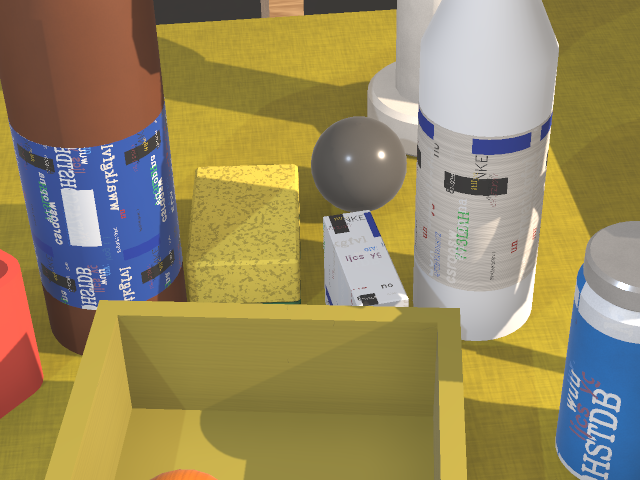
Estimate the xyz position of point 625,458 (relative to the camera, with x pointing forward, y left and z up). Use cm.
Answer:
(65.9, -16.0, -11.4)

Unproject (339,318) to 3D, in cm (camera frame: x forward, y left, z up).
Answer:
(68.6, -1.1, -4.3)

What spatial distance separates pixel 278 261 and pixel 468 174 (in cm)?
14.2

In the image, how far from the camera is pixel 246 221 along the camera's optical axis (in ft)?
2.675

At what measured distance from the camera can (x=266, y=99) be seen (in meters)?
1.013

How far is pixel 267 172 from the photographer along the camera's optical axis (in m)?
0.859

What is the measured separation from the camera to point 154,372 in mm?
717

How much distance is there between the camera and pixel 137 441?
715mm

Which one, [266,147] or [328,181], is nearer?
[328,181]

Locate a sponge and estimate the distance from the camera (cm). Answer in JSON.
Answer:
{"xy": [245, 235], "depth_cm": 80.3}

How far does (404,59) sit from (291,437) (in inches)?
13.02

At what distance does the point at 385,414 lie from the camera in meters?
0.727

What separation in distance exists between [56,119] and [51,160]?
0.028 meters

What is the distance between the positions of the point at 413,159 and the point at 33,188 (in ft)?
1.075

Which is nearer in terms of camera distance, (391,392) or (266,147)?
(391,392)

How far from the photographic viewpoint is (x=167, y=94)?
1022 millimetres

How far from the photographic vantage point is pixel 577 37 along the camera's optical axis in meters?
1.082

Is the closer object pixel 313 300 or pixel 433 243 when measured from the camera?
pixel 433 243
